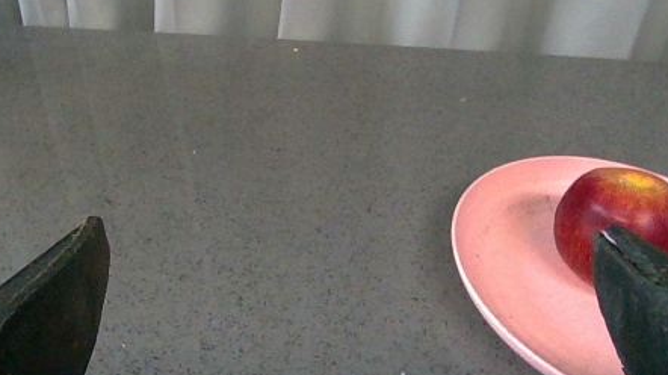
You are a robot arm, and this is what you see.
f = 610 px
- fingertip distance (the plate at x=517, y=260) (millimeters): 358
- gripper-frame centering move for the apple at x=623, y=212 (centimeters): 19.5 right; 16.4 down
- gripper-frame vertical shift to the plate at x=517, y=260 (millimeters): 226 down
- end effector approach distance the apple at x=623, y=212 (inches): 8.2
